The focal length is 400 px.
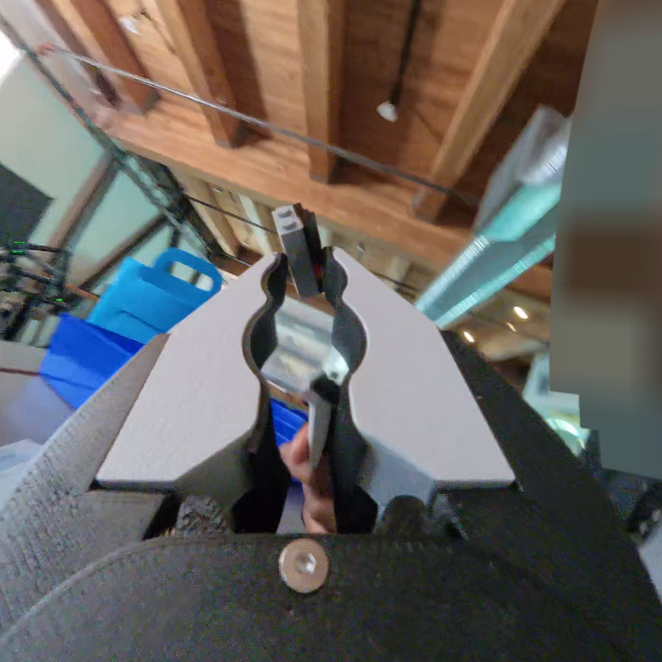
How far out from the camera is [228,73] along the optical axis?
3642 mm

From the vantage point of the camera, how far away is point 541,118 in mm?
2095

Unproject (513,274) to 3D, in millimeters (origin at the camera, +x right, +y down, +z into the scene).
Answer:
(1451, -478, 3284)

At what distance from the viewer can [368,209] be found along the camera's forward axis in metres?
4.374

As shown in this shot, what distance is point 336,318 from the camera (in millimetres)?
111

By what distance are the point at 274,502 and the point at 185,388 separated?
239 mm

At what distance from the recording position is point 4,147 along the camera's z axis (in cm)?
364.5

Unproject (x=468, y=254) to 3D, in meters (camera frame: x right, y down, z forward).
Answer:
(1.124, -0.661, 3.351)

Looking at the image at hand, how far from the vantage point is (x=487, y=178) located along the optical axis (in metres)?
3.692

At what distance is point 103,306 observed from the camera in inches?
34.43

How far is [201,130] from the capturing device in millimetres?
4494

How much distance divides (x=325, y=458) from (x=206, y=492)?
0.248 meters

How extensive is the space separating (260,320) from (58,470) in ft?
0.167

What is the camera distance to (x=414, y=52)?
2.706 m

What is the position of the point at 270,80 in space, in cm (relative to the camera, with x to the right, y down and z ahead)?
(-57.0, -236.4, 350.1)

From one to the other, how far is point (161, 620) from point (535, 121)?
8.565ft
